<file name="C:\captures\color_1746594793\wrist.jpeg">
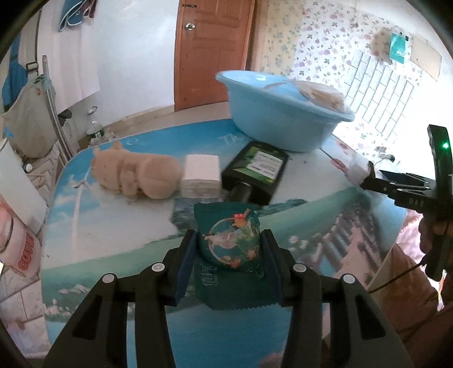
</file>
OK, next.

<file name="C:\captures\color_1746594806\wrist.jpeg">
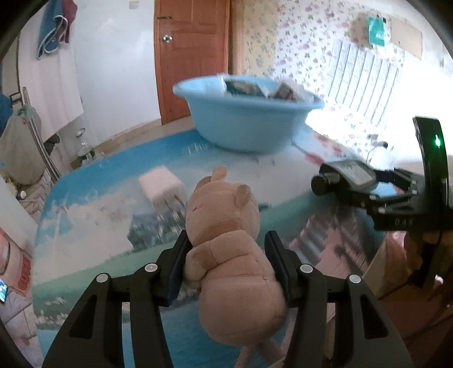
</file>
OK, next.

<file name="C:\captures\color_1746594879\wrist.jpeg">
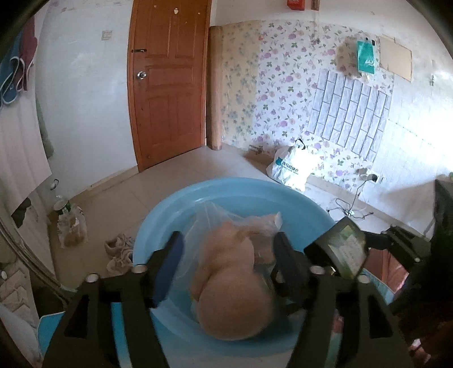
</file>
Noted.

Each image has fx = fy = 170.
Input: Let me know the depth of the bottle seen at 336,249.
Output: Approximately 4.9 inches
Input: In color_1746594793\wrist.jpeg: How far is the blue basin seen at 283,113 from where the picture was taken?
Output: Approximately 7.9 inches
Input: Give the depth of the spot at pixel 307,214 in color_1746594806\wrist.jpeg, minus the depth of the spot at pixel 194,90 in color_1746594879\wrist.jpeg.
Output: -53.8 inches
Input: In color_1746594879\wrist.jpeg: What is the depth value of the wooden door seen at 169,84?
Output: Approximately 51.6 inches
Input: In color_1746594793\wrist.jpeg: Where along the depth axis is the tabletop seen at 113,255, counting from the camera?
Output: Approximately 4.9 inches
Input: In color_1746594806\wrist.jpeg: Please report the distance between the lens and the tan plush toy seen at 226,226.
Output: Approximately 3.6 inches
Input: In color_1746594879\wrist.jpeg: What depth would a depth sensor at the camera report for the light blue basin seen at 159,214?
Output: Approximately 8.2 inches
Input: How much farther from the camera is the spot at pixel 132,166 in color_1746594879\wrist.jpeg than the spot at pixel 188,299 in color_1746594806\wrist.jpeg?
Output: 50.8 inches
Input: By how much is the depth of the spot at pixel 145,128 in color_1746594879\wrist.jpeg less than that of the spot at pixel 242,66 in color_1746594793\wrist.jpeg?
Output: 11.5 inches
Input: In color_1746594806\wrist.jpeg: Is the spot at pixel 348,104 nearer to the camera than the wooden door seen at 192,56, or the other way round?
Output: The spot at pixel 348,104
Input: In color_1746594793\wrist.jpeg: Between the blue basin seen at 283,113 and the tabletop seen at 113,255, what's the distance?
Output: Approximately 9.7 inches
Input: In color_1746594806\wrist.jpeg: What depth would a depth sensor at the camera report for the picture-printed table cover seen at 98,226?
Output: Approximately 6.2 inches
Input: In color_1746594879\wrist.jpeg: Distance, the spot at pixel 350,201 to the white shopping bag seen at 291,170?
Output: Approximately 24.3 inches
